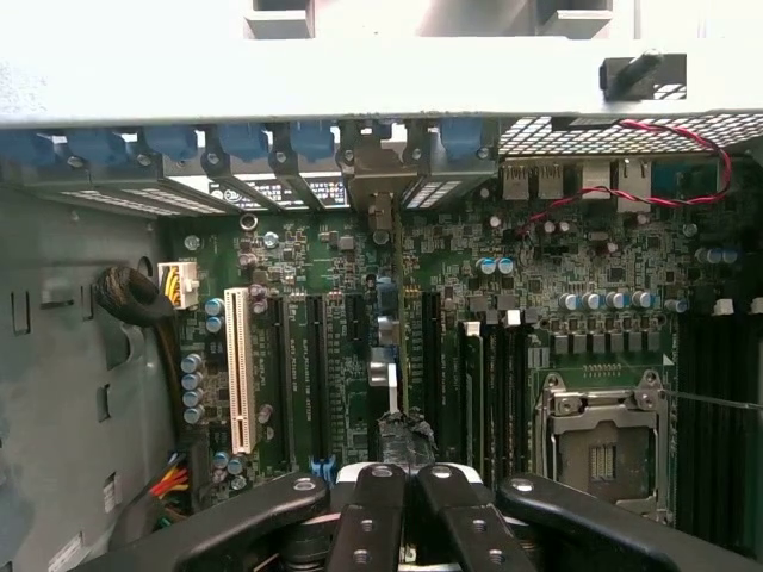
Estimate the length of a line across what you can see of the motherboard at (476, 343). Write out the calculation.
Actual span ≈ 27.4 cm
Endpoints: (181, 345), (678, 343)
Span in pixels = sqrt((678 - 181)^2 + (345 - 343)^2) = 497 px
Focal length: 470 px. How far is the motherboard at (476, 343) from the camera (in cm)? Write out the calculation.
Depth = focal length * actual span / span in pixels = 470 * 27.4 / 497 = 25.9 cm
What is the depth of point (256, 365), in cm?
25.3
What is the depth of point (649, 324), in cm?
25.8
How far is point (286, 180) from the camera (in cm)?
15.1
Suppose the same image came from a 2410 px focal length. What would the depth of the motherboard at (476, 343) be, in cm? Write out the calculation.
Depth = focal length * actual span / span in pixels = 2410 * 27.4 / 497 = 132.9 cm
